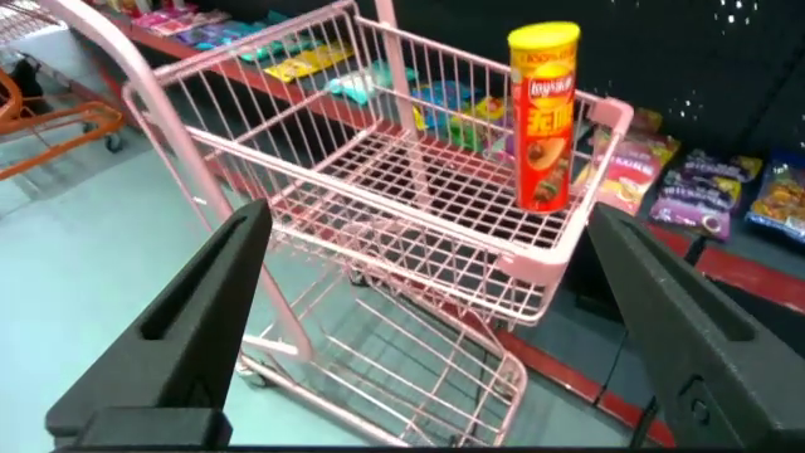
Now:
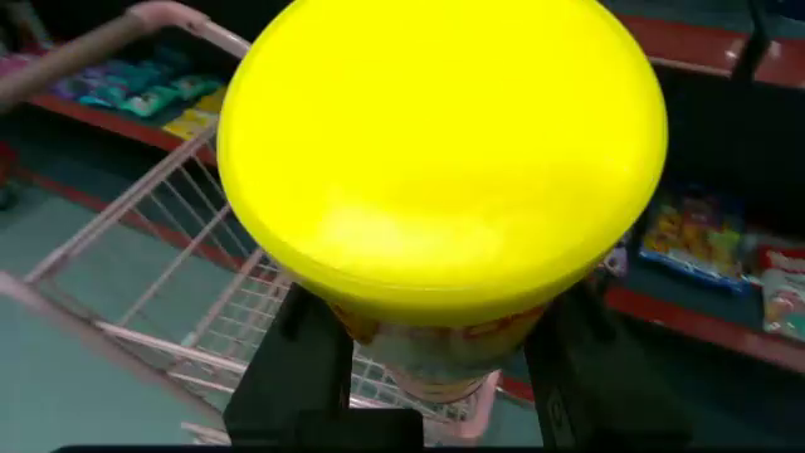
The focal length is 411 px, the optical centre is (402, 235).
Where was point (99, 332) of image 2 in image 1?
[194, 145]
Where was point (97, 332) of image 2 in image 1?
[192, 144]
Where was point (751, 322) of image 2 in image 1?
out of view
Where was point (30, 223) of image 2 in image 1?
[134, 166]
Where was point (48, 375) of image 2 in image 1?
[123, 292]
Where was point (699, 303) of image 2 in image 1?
out of view
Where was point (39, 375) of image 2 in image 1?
[117, 291]
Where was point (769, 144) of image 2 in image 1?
out of view
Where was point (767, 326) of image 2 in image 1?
out of view
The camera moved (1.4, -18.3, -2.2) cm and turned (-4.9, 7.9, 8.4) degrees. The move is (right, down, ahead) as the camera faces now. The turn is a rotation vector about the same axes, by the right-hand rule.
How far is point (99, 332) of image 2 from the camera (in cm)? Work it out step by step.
Same point in image 1: (194, 145)
Lens distortion: small
Corrected for the turn = (194, 145) rotated by (4.9, -7.9, -8.4) degrees = (96, 137)
Disparity in y = 137 - 332 = -195 px
Pixels from centre = 137 - 235 = -98 px
Depth = (focal length * move down - pixels from centre * move ahead) / disparity = (411 * (-18.3) - (-98) * (-2.2)) / (-195) = (-7521.3 - 215.6) / (-195) = -7736.9 / (-195) = 39.7 cm
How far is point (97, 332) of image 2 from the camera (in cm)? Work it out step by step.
Same point in image 1: (192, 144)
Lens distortion: small
Corrected for the turn = (192, 144) rotated by (4.9, -7.9, -8.4) degrees = (94, 136)
Disparity in y = 136 - 332 = -196 px
Pixels from centre = 136 - 235 = -99 px
Depth = (focal length * move down - pixels from centre * move ahead) / disparity = (411 * (-18.3) - (-99) * (-2.2)) / (-196) = (-7521.3 - 217.8) / (-196) = -7739.1 / (-196) = 39.5 cm
